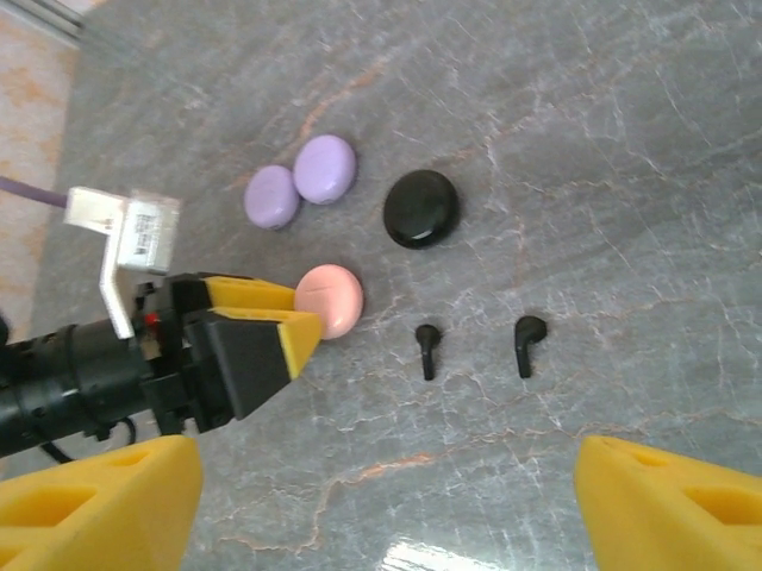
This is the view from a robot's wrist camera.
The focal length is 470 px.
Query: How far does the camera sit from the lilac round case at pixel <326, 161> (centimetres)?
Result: 32.2 centimetres.
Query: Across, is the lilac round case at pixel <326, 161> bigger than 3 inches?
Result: no
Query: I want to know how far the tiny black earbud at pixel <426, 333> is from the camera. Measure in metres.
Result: It's about 0.269 metres away.
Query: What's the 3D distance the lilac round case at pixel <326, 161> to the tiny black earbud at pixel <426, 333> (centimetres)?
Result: Somewhere around 14.0 centimetres.
